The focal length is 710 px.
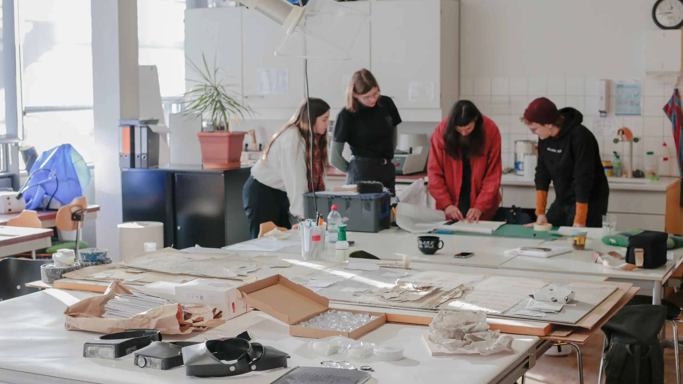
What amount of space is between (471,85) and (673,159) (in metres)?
1.78

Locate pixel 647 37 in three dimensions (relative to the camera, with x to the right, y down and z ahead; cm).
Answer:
(244, -123, 570)

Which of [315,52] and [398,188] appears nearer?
[315,52]

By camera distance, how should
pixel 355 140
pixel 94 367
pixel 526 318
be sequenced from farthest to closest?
pixel 355 140, pixel 526 318, pixel 94 367

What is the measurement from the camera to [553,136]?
14.2 feet

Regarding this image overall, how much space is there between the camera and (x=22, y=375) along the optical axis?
5.51 feet

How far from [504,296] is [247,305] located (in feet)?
2.68

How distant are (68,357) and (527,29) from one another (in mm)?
5276

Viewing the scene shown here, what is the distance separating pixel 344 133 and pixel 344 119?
9cm

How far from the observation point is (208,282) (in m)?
2.24

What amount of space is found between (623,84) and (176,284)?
15.3 feet

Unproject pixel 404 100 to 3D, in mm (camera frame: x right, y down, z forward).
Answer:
(533, -780, 6066)

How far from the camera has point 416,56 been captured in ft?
19.6

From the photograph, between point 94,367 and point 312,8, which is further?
point 312,8

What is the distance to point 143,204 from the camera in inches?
211

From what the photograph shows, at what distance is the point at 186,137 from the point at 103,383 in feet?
15.5

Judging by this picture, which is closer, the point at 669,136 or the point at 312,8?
the point at 312,8

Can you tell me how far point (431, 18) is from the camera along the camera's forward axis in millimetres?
5903

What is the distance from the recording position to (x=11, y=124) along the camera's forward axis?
536 centimetres

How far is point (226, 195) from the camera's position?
515 cm

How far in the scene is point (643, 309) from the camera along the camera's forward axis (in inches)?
111

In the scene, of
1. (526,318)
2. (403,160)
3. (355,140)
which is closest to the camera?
(526,318)

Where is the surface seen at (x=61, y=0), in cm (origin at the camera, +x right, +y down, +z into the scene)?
(-223, -152, 567)
